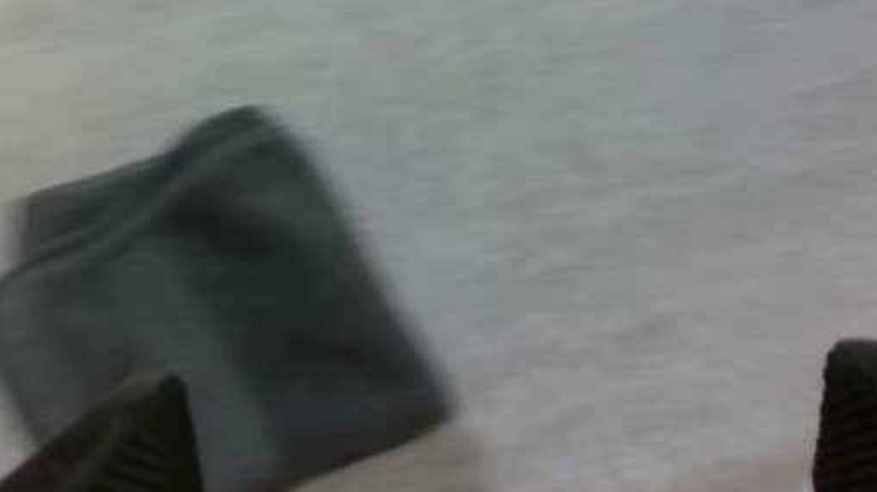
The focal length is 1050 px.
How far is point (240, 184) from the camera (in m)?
0.413
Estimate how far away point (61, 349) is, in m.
0.394
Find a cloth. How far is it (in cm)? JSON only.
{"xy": [205, 264], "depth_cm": 40.7}
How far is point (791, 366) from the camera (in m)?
0.395
